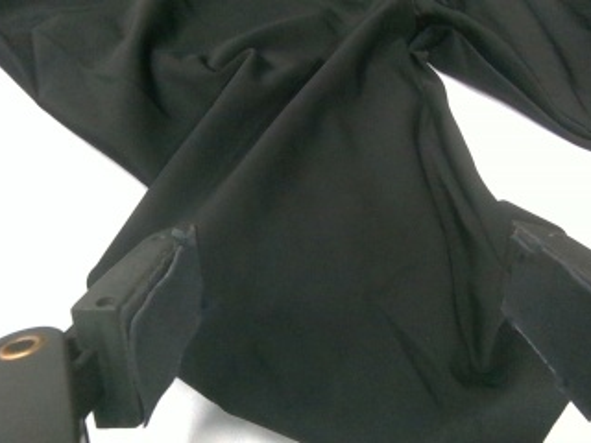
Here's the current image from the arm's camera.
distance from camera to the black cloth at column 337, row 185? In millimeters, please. It's about 180 mm away.
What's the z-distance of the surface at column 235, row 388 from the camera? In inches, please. That's 5.3 in.
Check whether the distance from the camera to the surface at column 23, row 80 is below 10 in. Yes
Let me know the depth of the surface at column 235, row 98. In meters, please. 0.193 m or so.
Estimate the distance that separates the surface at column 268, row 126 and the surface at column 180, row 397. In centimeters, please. Roughly 12.1 cm.
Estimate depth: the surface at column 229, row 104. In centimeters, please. Somewhere near 19.1 cm.
